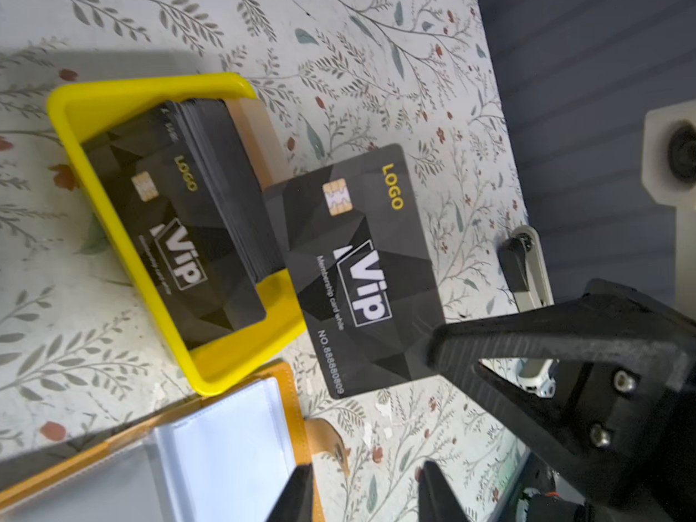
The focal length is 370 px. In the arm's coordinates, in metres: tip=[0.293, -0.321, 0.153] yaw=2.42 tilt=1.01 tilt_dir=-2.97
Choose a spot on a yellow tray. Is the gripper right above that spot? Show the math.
Yellow tray: at (229, 364)
Going straight down, the gripper lands at: (170, 435)
Error right in the picture ≈ 0.015 m
Error up in the picture ≈ 0.032 m
Picture right, in the arm's axes = (cos(yaw), sin(yaw)) = (cos(2.42), sin(2.42)) = (-0.751, 0.661)
Picture up, in the arm's axes = (-sin(yaw), cos(yaw)) = (-0.661, -0.751)
Move = error right × picture right + error up × picture up = 0.015 × (-0.751, 0.661) + 0.032 × (-0.661, -0.751) = (-0.032, -0.014) m
Goal = tip + move = (0.293, -0.321) + (-0.032, -0.014) = (0.261, -0.335) m
Length of the move = √((-0.032)² + (-0.014)²) = 0.035 m
Lined up (within 0.02 m)? 0.035 ≥ 0.02, so no
